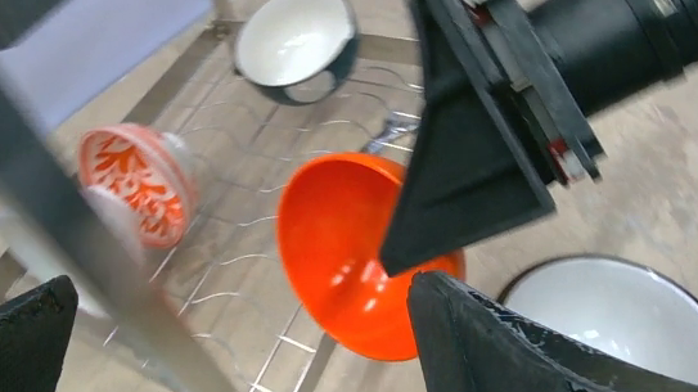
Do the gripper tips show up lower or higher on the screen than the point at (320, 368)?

higher

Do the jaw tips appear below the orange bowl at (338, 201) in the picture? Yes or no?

yes

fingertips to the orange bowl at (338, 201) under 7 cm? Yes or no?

no

